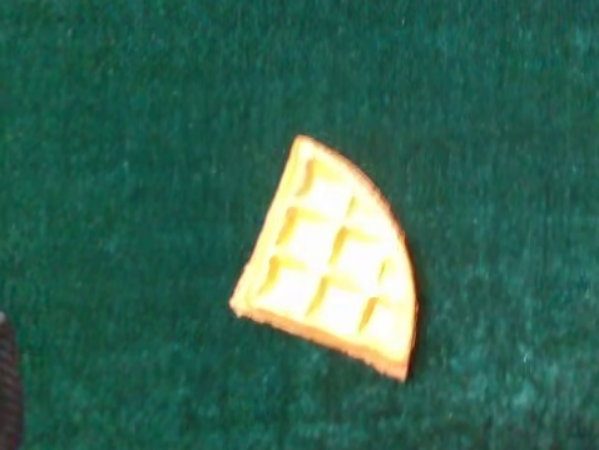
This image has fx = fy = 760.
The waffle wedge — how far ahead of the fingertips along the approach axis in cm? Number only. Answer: 19.1
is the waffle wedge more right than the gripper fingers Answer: yes
